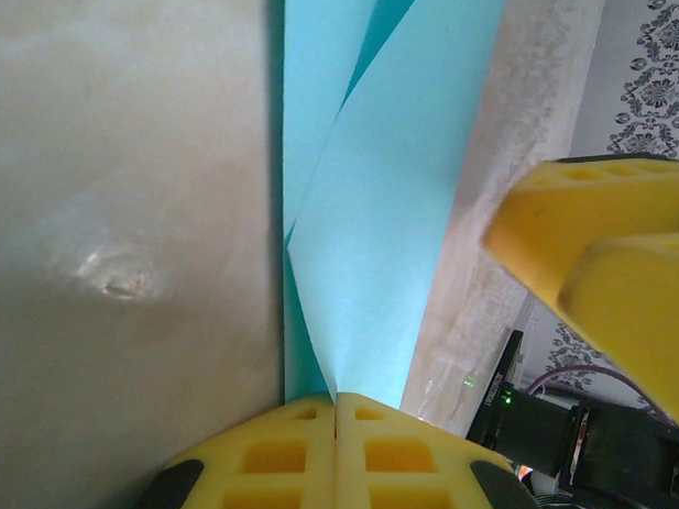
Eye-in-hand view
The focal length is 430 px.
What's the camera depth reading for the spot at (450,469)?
About 6.2 cm
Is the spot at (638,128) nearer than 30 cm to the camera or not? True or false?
False
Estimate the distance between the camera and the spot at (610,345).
About 7.6 cm
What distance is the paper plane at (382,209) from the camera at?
About 10.2 cm
